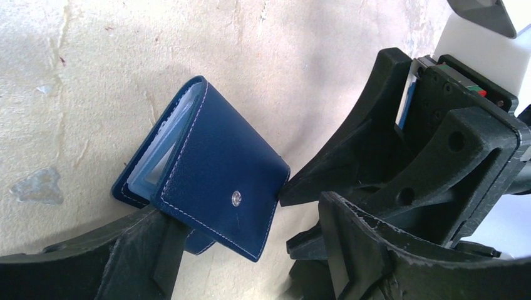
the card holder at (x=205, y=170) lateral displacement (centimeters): 2 left
